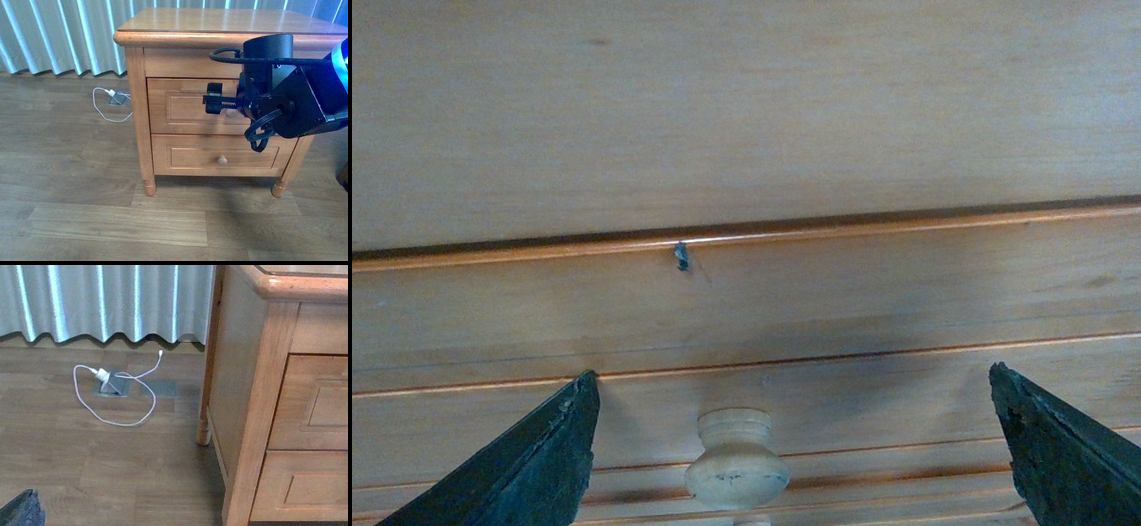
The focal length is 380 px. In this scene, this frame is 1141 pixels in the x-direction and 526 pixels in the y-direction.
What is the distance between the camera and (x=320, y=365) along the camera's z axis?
0.467 meters

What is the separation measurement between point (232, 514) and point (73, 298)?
1128mm

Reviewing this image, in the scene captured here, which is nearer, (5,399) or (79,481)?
(79,481)

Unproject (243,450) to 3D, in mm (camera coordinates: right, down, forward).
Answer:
(97, 77, 530)

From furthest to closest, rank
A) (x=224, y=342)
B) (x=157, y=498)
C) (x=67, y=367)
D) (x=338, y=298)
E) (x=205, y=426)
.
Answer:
(x=67, y=367), (x=205, y=426), (x=157, y=498), (x=224, y=342), (x=338, y=298)

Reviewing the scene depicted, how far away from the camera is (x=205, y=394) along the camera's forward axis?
901 mm

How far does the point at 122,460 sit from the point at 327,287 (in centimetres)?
65.6

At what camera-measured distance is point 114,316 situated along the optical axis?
149.8 cm

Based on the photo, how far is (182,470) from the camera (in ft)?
3.001

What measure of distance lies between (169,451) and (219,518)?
24.9 cm

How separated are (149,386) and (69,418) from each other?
12.29 inches

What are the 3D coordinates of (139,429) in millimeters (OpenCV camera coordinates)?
(-99, 96, 1055)

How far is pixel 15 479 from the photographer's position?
846 mm

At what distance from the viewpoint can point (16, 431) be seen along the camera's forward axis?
100.8 cm

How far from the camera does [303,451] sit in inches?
20.96

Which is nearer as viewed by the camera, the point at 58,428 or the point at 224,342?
the point at 224,342

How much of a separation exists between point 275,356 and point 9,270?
1221 millimetres

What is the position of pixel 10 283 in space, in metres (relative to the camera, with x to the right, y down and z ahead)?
(-0.596, -0.407, 1.389)

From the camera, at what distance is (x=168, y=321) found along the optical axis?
150.5 centimetres

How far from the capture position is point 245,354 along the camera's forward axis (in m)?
0.531

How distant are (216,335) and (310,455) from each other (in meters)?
0.342

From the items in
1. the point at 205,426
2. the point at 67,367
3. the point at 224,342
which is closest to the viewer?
the point at 224,342

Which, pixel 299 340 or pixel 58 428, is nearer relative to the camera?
pixel 299 340
